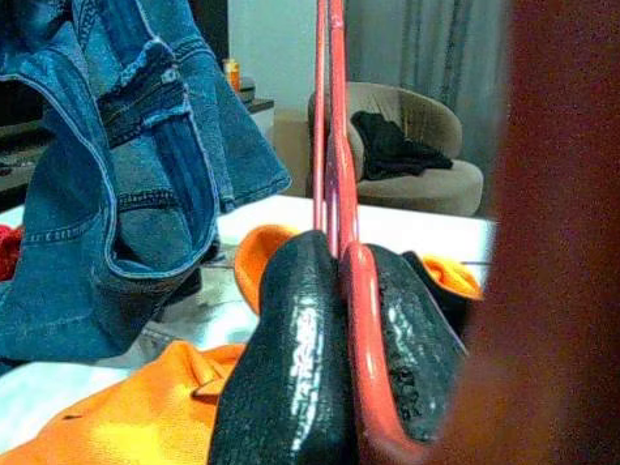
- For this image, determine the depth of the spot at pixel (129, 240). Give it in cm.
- It's roughly 35.3 cm from the lens.
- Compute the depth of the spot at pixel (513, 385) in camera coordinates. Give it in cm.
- The camera is 6.2 cm from the spot at pixel (513, 385).
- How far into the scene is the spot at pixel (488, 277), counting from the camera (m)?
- Its depth is about 0.064 m.
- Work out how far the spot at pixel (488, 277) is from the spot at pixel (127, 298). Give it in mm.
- Around 301 mm, point to point.
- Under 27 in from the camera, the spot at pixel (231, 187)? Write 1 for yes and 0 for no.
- 1
